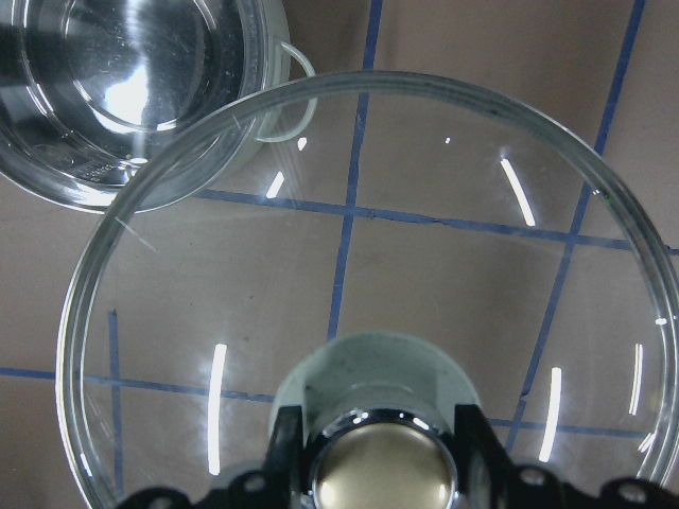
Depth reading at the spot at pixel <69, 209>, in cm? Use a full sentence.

Judging by eye, the spot at pixel <69, 209> is 50.8 centimeters from the camera.

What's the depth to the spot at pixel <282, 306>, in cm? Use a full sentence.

The range from the camera to the spot at pixel <282, 306> is 54.0 centimeters.

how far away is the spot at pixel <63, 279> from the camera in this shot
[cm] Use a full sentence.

The estimated depth of the spot at pixel <63, 279> from the camera is 53.3 centimeters.

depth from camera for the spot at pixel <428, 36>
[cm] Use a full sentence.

The depth at the spot at pixel <428, 36> is 45.4 centimeters.

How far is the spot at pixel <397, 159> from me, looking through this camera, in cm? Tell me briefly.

The depth of the spot at pixel <397, 159> is 48.2 centimeters.

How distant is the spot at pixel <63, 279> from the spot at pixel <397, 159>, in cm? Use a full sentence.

The actual distance between the spot at pixel <397, 159> and the spot at pixel <63, 279> is close to 37.9 centimeters.

